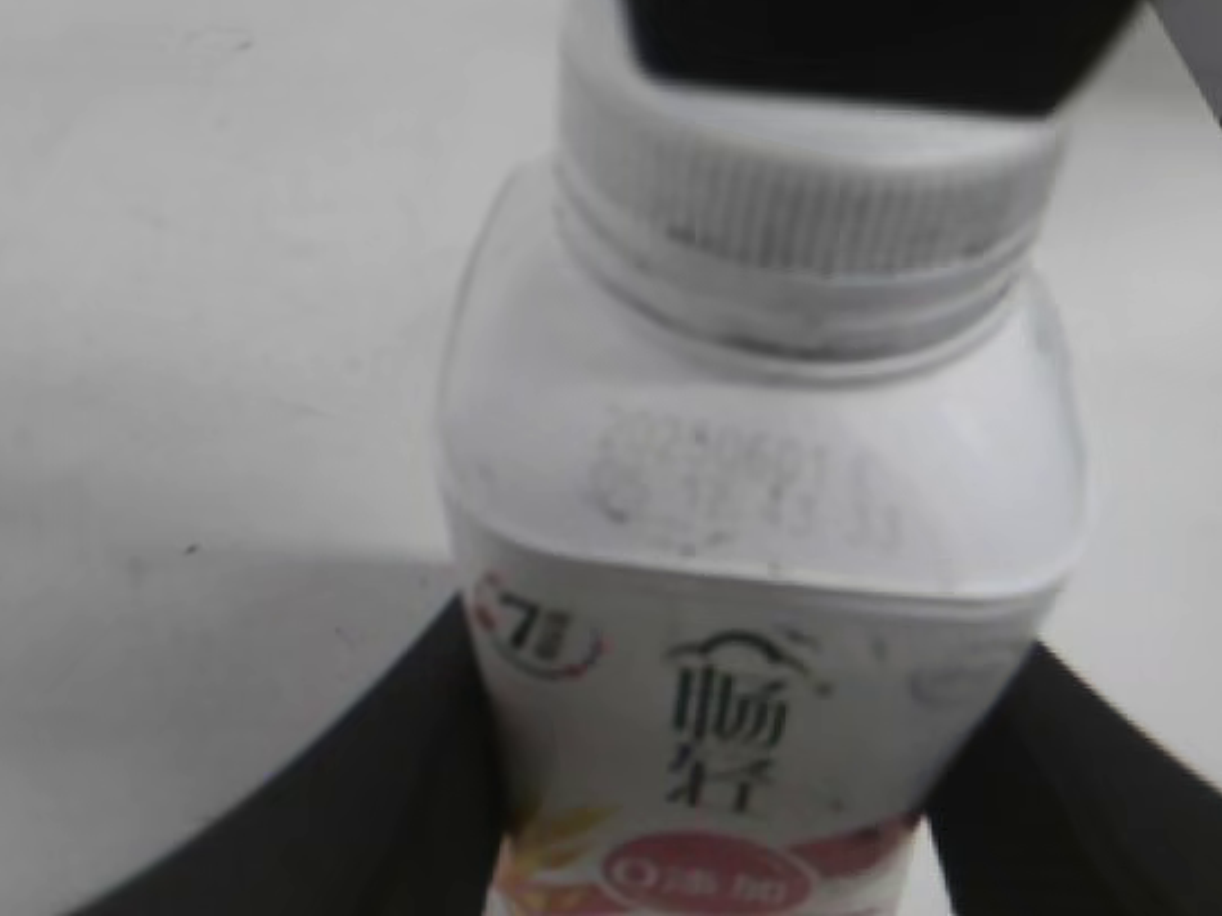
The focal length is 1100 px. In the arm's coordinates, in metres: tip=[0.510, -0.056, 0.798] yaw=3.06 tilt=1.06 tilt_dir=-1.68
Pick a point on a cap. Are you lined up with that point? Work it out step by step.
Cap: pixel (809, 174)
Spot straight below the gripper: (720, 666)
Error right in the picture ≈ 0.001 m
Error up in the picture ≈ 0.004 m
Picture right, in the arm's axes = (cos(yaw), sin(yaw)) = (cos(3.06), sin(3.06)) = (-0.997, 0.082)
Picture up, in the arm's axes = (-sin(yaw), cos(yaw)) = (-0.082, -0.997)
Move = error right × picture right + error up × picture up = 0.001 × (-0.997, 0.082) + 0.004 × (-0.082, -0.997) = (-0.001, -0.004) m
New position = tip + move = (0.510, -0.056) + (-0.001, -0.004) = (0.509, -0.060) m
Distance to move = √((-0.001)² + (-0.004)²) = 0.004 m
Lined up (within 0.02 m)? 0.004 < 0.02, so yes
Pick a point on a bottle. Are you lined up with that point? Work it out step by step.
Bottle: pixel (764, 514)
Spot straight below the gripper: (720, 666)
Error right in the picture ≈ 0.000 m
Error up in the picture ≈ -0.008 m (measured parallel to the ground, though from here the point appears above the landing spot)
Picture right, in the arm's axes = (cos(yaw), sin(yaw)) = (cos(3.06), sin(3.06)) = (-0.997, 0.082)
Picture up, in the arm's axes = (-sin(yaw), cos(yaw)) = (-0.082, -0.997)
Move = error right × picture right + error up × picture up = 0.000 × (-0.997, 0.082) + (-0.008) × (-0.082, -0.997) = (0.001, 0.008) m
New position = tip + move = (0.510, -0.056) + (0.001, 0.008) = (0.511, -0.048) m
Distance to move = √(0.001² + 0.008²) = 0.008 m
Lined up (within 0.02 m)? 0.008 < 0.02, so yes
